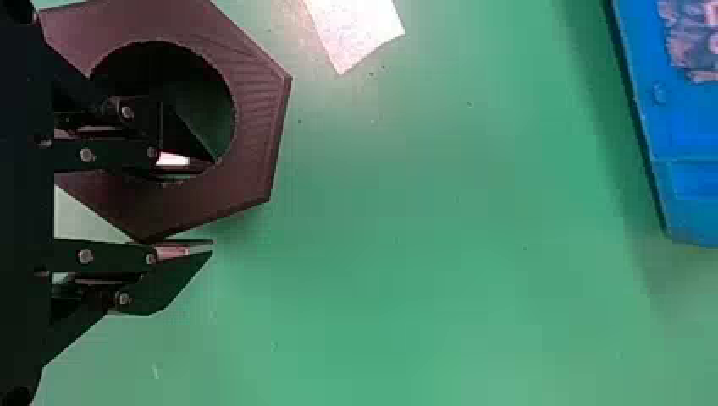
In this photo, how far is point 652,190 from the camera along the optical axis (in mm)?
291

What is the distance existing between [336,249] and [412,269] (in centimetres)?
5.3

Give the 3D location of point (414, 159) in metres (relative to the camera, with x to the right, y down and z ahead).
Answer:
(0.033, -0.029, 0.226)

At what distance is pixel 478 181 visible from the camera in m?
0.242

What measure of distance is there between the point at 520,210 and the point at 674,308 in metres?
0.194

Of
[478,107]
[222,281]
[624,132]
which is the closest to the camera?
[222,281]

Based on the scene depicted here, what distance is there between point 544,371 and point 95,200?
308mm

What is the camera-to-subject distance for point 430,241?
0.236 metres

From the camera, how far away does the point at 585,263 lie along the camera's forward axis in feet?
0.914

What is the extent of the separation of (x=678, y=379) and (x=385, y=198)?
1.097ft

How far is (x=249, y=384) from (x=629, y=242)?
0.300m

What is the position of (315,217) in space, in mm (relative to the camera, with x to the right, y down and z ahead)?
(-26, 6, 211)

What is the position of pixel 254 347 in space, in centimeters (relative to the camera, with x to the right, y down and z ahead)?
(-6.1, 8.1, 20.9)

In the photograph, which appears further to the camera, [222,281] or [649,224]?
[649,224]

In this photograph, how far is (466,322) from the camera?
25.2 cm

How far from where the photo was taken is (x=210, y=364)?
20.3cm

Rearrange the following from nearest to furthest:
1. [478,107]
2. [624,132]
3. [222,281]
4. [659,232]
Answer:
1. [222,281]
2. [478,107]
3. [624,132]
4. [659,232]

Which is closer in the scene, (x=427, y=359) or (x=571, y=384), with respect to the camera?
(x=427, y=359)

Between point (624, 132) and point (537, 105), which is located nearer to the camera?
point (537, 105)

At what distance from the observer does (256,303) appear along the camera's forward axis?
207 millimetres

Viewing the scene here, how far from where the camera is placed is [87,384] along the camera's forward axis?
0.607 ft

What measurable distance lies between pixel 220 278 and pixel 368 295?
0.087 metres

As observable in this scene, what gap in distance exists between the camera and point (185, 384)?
20.0 centimetres
